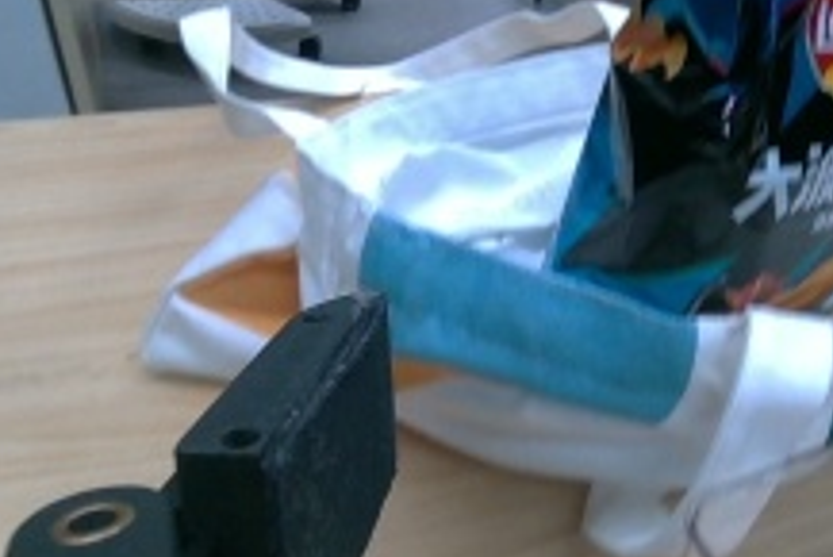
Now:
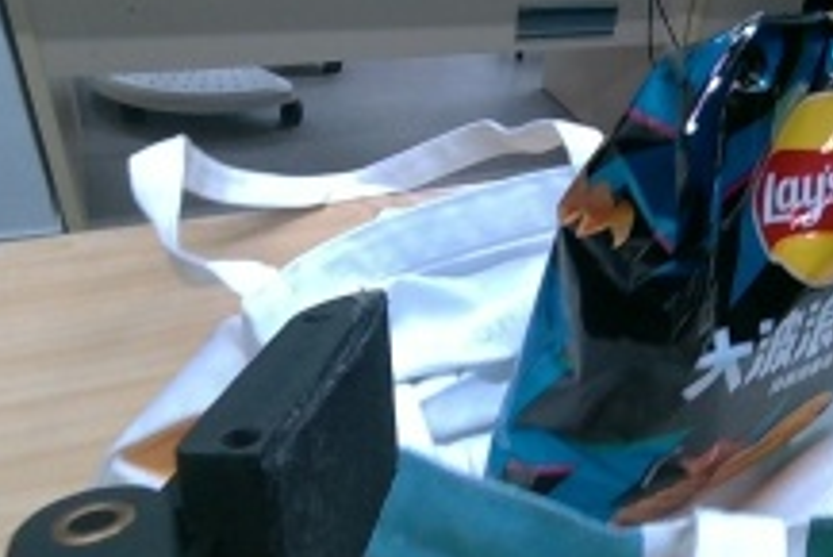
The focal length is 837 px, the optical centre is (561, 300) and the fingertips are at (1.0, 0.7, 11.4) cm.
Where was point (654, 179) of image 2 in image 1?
[709, 5]
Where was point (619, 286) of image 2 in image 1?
[673, 112]
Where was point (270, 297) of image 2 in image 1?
[323, 143]
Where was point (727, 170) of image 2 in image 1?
out of view
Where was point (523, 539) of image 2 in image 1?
[582, 329]
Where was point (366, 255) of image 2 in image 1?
[410, 120]
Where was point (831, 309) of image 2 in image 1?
out of view
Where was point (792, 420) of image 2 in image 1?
[831, 268]
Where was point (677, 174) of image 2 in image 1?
out of view
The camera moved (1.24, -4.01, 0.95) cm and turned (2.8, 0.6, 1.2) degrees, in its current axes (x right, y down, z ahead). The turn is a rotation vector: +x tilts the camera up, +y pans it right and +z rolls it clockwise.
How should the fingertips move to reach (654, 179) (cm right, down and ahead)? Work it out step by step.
Same point in image 1: (709, 5)
Lens distortion: small
Corrected for the turn = (709, 5) rotated by (-2.8, -0.6, -1.2) degrees = (692, 48)
Parallax in y = 48 − 179 = -131 px
Pixels from centre = 48 − 300 = -252 px
Depth = (focal length × move down − pixels from centre × move ahead) ÷ parallax = (837 × (-4.01) − (-252) × 0.95) ÷ (-131) = (-3356.37 − (-239.4)) ÷ (-131) = -3116.97 ÷ (-131) = 23.8 cm
Right of the camera = (x − centre x) × depth ÷ focal length = (654 − 561) × 23.8 ÷ 837 = 2.6 cm
Down from the camera = (y − centre y) × depth ÷ focal length = (179 − 300) × 23.8 ÷ 837 = -3.4 cm
From the fingertips = (right, down, depth) − fingertips = (2.6, -3.4, 23.8) − (1.0, 0.7, 11.4) = (1.6, -4.1, 12.4) cm
If I closed now, would that point be between the fingertips? no
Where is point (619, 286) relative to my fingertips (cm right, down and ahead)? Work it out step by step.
Same point in image 1: (673, 112)
Lens distortion: small
Corrected for the turn = (673, 112) rotated by (-2.8, -0.6, -1.2) degrees = (660, 153)
Parallax in y = 153 − 286 = -133 px
Pixels from centre = 153 − 300 = -147 px
Depth = (focal length × move down − pixels from centre × move ahead) ÷ parallax = (837 × (-4.01) − (-147) × 0.95) ÷ (-133) = (-3356.37 − (-139.65)) ÷ (-133) = -3216.72 ÷ (-133) = 24.2 cm
Right of the camera = (x − centre x) × depth ÷ focal length = (619 − 561) × 24.2 ÷ 837 = 1.7 cm
Down from the camera = (y − centre y) × depth ÷ focal length = (286 − 300) × 24.2 ÷ 837 = -0.4 cm
From the fingertips = (right, down, depth) − fingertips = (1.7, -0.4, 24.2) − (1.0, 0.7, 11.4) = (0.7, -1.1, 12.8) cm
If I closed now, would that point be between the fingertips? no
